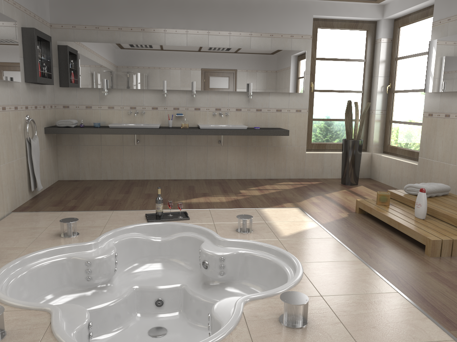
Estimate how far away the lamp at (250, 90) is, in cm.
564.0
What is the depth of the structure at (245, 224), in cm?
354.3
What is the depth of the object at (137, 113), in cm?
552.8
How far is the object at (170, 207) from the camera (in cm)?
394.5
